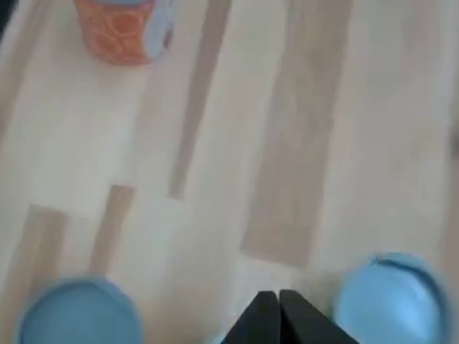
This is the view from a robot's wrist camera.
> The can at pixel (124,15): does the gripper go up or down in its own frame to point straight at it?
Go up.
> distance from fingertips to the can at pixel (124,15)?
About 22.7 centimeters straight-line.
